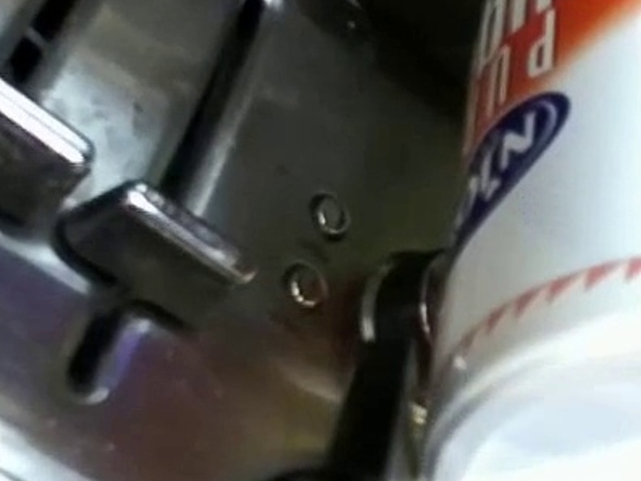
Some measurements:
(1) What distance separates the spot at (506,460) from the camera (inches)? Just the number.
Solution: 6.0
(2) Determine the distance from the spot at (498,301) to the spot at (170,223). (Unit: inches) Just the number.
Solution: 2.9
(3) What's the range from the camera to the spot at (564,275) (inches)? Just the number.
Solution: 5.7
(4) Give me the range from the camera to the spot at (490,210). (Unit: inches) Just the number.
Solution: 6.6
